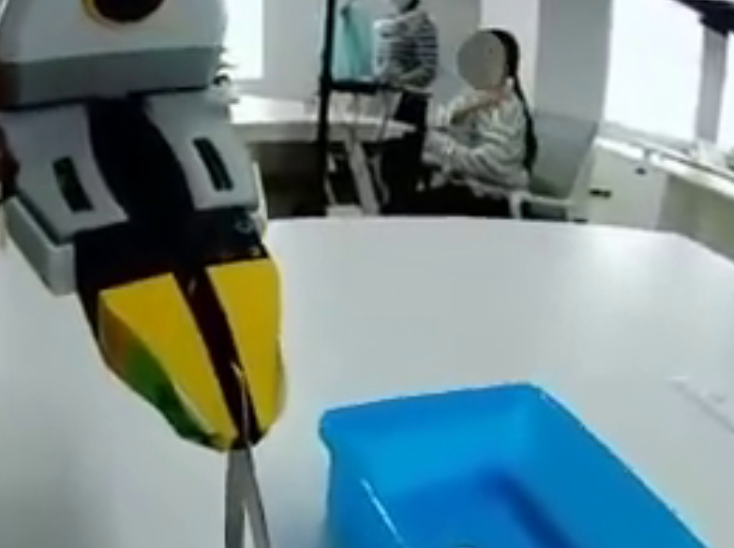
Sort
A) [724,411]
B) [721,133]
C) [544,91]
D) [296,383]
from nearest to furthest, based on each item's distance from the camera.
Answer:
[296,383], [724,411], [544,91], [721,133]

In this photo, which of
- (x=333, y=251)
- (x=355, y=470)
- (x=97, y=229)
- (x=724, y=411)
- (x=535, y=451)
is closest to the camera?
(x=97, y=229)

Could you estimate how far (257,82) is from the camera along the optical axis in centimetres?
416.9

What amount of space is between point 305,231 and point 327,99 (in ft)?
4.226

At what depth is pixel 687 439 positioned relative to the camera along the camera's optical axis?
1.202ft

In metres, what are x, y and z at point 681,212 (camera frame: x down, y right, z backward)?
(-0.432, 1.690, -2.905)

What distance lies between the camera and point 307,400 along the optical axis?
0.354 meters

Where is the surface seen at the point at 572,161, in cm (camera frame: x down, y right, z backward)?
(-47.1, 79.8, -221.9)

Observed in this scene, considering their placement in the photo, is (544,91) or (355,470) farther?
(544,91)

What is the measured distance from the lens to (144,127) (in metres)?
0.186

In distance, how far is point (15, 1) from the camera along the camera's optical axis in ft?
0.471

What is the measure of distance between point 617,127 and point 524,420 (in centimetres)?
503.0

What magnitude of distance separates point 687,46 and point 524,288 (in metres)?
5.508

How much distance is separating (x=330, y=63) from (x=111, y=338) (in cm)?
185.3

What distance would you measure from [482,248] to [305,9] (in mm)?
3913

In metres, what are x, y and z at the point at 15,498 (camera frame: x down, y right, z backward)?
(0.103, -0.171, -0.238)

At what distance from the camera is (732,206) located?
116.13 inches

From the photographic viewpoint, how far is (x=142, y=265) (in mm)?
148

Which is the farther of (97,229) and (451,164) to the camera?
(451,164)

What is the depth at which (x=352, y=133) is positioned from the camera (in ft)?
7.316

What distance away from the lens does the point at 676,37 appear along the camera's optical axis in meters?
4.652

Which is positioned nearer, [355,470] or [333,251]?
[355,470]

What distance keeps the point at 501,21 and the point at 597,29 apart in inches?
29.56
